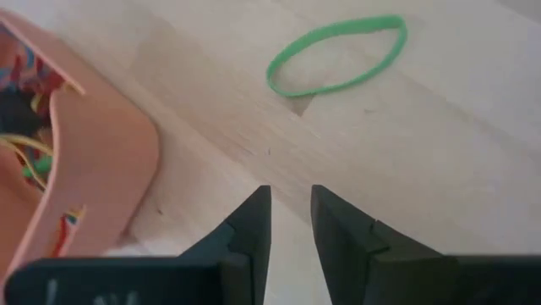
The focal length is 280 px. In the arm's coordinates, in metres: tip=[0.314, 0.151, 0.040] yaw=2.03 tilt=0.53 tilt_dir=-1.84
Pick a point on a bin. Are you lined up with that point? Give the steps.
Bin: at (92, 169)
Going straight down, the gripper lands at: (322, 183)
Offset right in the picture ≈ -0.096 m
Offset up in the picture ≈ 0.009 m
Picture right, in the arm's axes = (cos(yaw), sin(yaw)) = (cos(2.03), sin(2.03)) = (-0.443, 0.896)
Picture up, in the arm's axes = (-sin(yaw), cos(yaw)) = (-0.896, -0.443)
Move = offset right * picture right + offset up * picture up = -0.096 * (-0.443, 0.896) + 0.009 * (-0.896, -0.443) = (0.034, -0.090) m
Goal = tip + move = (0.314, 0.151) + (0.034, -0.090) = (0.348, 0.061) m
Length of the move = sqrt(0.034^2 + (-0.090)^2) = 0.096 m
Lined up (within 0.02 m)? 0.096 >= 0.02, so no
